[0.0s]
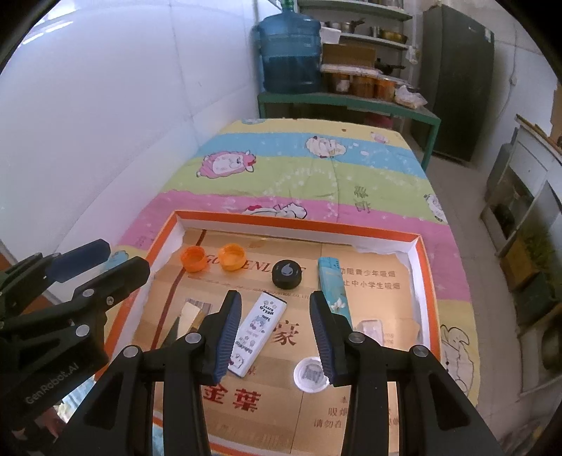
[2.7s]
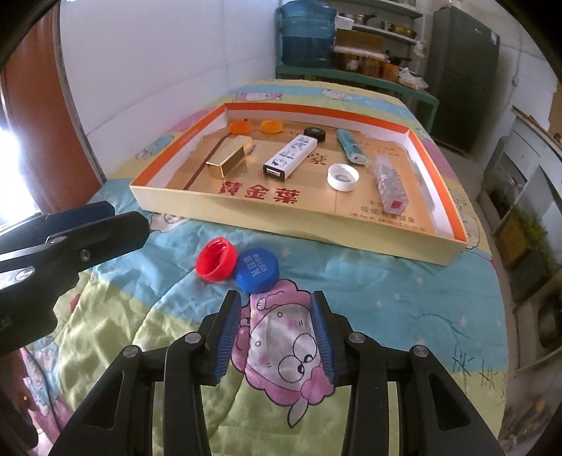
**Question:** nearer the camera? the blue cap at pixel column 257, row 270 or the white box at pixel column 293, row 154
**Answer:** The blue cap

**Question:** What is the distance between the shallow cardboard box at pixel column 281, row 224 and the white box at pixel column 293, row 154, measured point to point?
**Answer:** 0.097 metres

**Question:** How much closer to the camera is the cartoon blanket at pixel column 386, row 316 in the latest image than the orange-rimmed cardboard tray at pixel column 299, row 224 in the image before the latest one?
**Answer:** 0.108 metres

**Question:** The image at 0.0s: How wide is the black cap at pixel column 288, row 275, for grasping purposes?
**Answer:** 0.029 metres

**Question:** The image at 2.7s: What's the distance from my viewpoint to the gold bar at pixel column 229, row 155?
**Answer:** 0.207 metres

